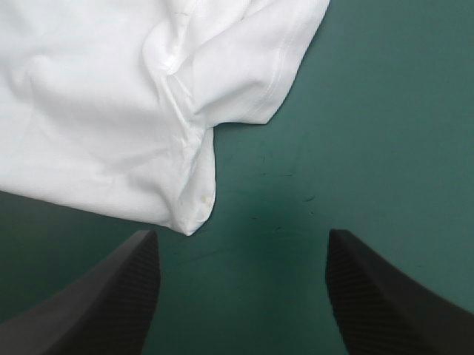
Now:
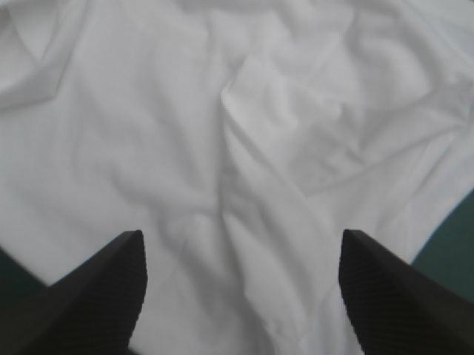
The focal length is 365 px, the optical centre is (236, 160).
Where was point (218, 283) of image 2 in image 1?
[66, 98]
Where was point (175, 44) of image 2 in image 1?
out of view
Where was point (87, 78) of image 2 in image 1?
out of view
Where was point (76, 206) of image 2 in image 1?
out of view
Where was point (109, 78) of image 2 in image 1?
out of view
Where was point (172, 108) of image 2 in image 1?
out of view
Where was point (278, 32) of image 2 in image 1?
out of view
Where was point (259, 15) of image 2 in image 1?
out of view
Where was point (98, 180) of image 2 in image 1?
out of view
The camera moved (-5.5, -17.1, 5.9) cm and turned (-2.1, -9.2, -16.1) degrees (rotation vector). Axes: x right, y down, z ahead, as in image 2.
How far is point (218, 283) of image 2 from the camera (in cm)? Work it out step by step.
Match in image 1: (66, 98)
Lens distortion: small
Without the rotation = (66, 98) rotated by (2.1, 9.2, 16.1) degrees = (155, 53)
Parallax in y = 53 - 283 = -230 px
Pixels from centre = 53 - 160 = -107 px
Depth = (focal length × move down - pixels from centre × move ahead) / parallax = (365 × (-17.1) - (-107) × 5.9) / (-230) = (-6241.5 - (-631.3)) / (-230) = -5610.2 / (-230) = 24.4 cm
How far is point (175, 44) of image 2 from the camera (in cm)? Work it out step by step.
Match in image 1: out of view, so can't triangulate
Estimated depth ≈ 29.2 cm
